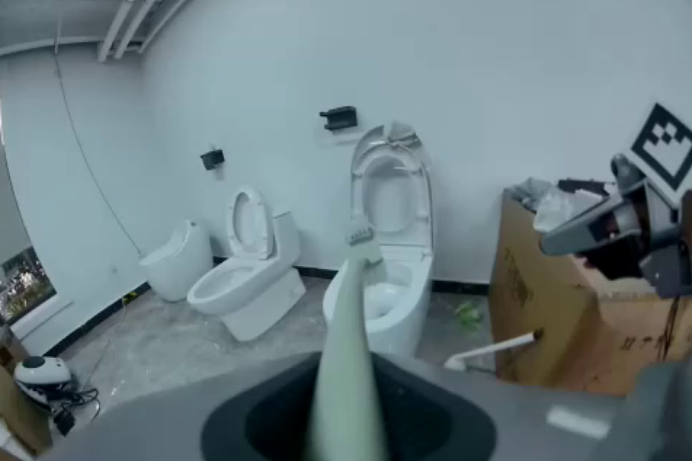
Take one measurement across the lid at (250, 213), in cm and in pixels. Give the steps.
Actual size: about 41.6 cm
Endpoints: (250, 186), (250, 256)
Size in pixels = 256 - 186 = 70 px
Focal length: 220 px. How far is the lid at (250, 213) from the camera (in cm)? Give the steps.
Depth = focal length * actual size / size in pixels = 220 * 41.6 / 70 = 130.7 cm
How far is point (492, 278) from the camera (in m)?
1.073
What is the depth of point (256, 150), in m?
1.431
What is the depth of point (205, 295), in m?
1.068
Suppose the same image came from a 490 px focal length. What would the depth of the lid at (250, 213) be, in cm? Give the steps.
Depth = focal length * actual size / size in pixels = 490 * 41.6 / 70 = 291.2 cm
